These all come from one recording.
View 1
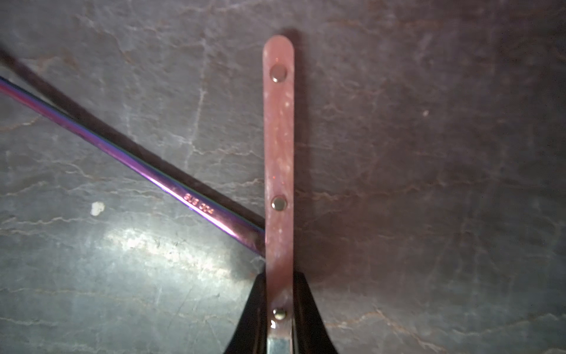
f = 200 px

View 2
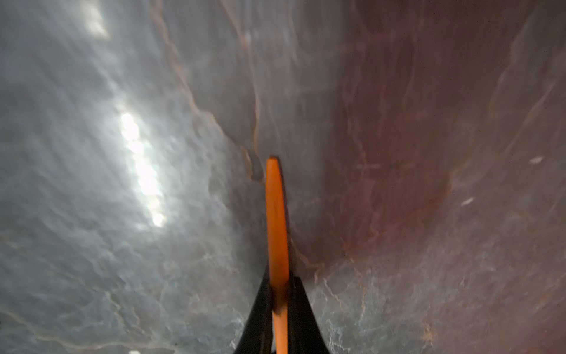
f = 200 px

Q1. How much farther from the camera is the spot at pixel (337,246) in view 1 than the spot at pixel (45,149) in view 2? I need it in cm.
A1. 4 cm

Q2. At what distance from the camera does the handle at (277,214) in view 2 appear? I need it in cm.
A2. about 7 cm

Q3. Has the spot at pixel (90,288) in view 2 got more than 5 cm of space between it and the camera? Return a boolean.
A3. true

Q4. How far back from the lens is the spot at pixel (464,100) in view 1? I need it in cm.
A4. about 8 cm

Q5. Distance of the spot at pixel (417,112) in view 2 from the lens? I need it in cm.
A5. about 6 cm

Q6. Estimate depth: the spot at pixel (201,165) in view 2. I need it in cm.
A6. about 6 cm

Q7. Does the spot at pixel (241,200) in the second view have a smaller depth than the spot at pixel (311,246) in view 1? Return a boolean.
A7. true

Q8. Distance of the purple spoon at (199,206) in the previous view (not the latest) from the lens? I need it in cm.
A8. about 9 cm

